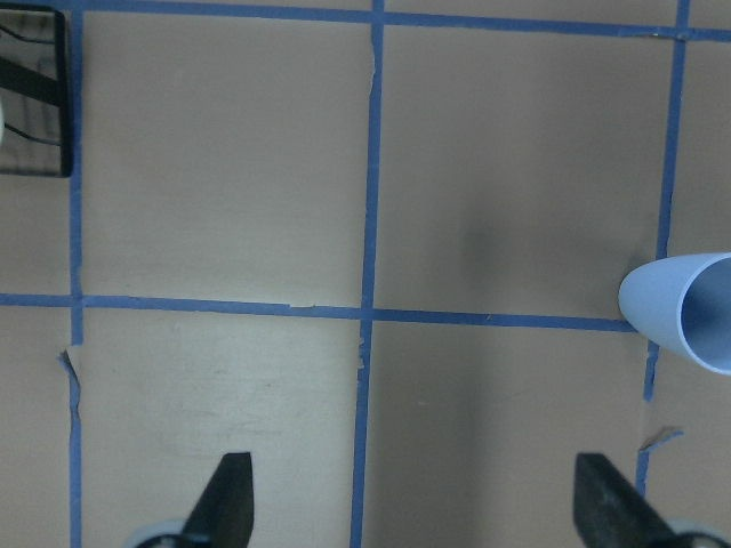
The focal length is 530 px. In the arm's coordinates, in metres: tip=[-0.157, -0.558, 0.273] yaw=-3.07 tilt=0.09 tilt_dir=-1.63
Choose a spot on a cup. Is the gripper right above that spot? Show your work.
Cup: pixel (676, 297)
Going straight down, the gripper lands at: (382, 337)
Offset right in the picture ≈ 0.183 m
Offset up in the picture ≈ 0.037 m
Picture right, in the arm's axes = (cos(yaw), sin(yaw)) = (cos(-3.07), sin(-3.07)) = (-0.997, -0.072)
Picture up, in the arm's axes = (-sin(yaw), cos(yaw)) = (0.072, -0.997)
Move = offset right × picture right + offset up × picture up = 0.183 × (-0.997, -0.072) + 0.037 × (0.072, -0.997) = (-0.180, -0.050) m
Goal = tip + move = (-0.157, -0.558) + (-0.180, -0.050) = (-0.337, -0.608) m
Distance to move = √((-0.180)² + (-0.050)²) = 0.187 m
Lined up (within 0.02 m)? 0.187 ≥ 0.02, so no
